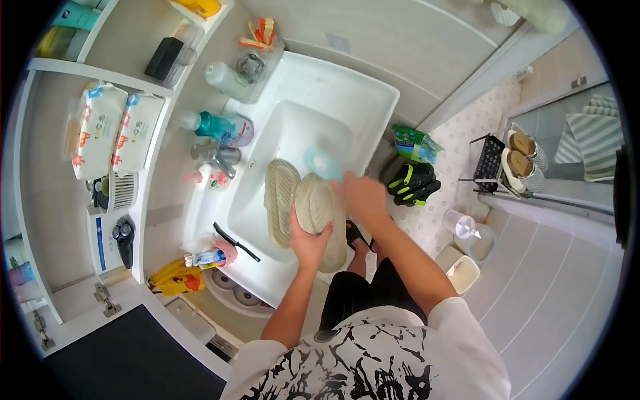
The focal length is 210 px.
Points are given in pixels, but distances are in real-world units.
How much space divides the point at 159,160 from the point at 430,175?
3.718 feet

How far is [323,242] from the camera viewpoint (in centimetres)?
50.3

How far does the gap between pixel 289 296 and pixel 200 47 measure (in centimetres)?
56.9

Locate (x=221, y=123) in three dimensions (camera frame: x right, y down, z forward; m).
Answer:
(-0.258, -0.201, 0.505)

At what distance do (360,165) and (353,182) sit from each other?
0.157m

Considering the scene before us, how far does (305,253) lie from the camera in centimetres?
47.8

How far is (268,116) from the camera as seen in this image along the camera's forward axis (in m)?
0.621

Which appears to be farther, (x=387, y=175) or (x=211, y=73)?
(x=387, y=175)

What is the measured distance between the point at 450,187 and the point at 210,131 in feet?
4.759

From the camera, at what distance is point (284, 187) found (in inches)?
27.65

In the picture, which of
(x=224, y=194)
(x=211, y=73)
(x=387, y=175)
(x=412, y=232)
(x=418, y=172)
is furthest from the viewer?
(x=412, y=232)

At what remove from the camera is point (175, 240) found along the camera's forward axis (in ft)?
2.110

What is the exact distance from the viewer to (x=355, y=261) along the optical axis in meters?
1.148

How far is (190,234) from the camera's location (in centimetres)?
67.1

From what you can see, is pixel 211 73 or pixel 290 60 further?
pixel 290 60

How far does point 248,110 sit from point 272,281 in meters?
0.577

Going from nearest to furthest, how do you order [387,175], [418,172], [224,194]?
[224,194], [418,172], [387,175]

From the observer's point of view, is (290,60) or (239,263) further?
(239,263)

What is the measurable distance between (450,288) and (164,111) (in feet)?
2.185

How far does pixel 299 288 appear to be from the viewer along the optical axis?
1.451 feet

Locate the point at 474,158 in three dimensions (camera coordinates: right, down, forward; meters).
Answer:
(1.171, -0.271, 1.163)

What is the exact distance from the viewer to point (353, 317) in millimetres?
518

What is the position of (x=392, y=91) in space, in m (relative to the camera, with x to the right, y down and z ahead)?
(0.216, -0.290, 0.493)
